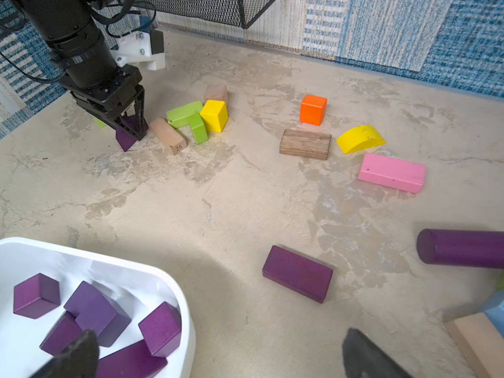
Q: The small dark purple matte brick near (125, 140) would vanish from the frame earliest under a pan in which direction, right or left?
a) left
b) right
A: b)
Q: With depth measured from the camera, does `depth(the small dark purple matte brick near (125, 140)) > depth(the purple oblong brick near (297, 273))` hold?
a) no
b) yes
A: b)
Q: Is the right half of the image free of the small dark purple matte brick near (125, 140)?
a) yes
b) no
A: a)
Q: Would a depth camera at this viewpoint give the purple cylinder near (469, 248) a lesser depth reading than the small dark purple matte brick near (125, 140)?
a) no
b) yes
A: b)
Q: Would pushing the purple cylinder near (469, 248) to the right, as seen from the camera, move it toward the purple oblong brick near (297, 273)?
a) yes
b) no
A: b)
